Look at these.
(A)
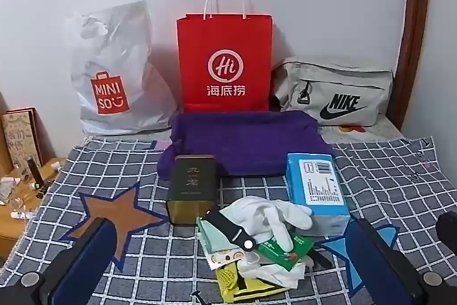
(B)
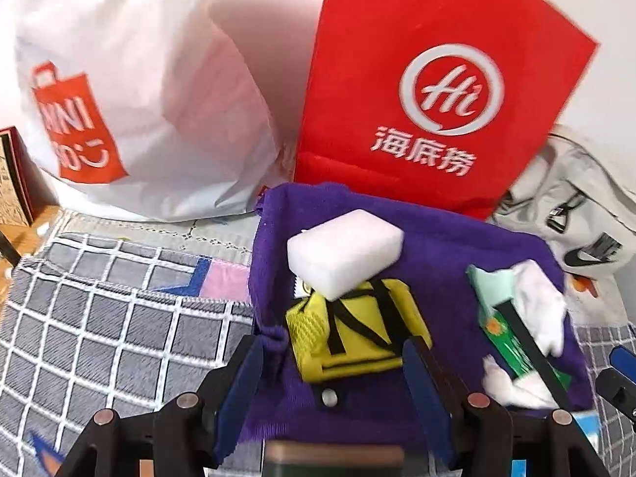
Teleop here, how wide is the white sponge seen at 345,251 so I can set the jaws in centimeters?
5.5 centimetres.
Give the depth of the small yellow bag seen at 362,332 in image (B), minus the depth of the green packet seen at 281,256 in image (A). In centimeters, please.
-11.9 centimetres.
